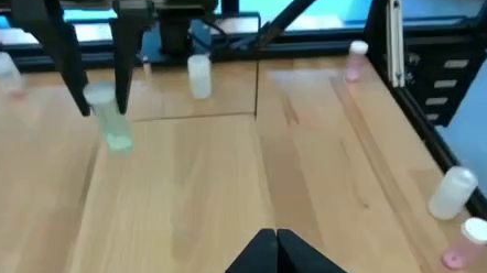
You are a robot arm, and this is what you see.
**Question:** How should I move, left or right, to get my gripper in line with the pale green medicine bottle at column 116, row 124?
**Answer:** Left

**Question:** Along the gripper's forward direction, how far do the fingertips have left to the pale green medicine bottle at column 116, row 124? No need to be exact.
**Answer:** Approx. 20 cm

